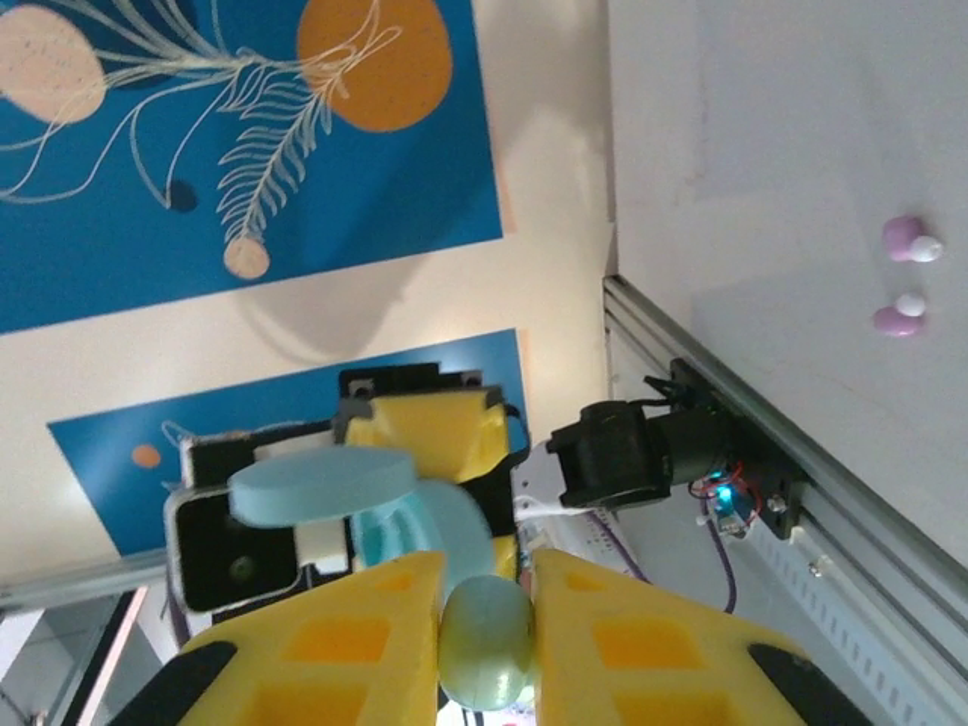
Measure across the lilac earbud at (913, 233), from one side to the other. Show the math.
Actual size ≈ 2.1 cm
Opposite edges: (913, 217), (913, 260)
Apparent size = 260 − 217 = 43 px
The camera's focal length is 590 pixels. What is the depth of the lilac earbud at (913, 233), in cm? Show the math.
Distance from the camera = focal length × actual size ÷ apparent size = 590 × 2.1 ÷ 43 = 28.8 cm
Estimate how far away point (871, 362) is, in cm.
33.4
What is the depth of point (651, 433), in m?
0.49
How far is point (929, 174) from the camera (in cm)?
27.3
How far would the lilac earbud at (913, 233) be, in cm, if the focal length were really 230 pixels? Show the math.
Distance from the camera = focal length × actual size ÷ apparent size = 230 × 2.1 ÷ 43 = 11.2 cm
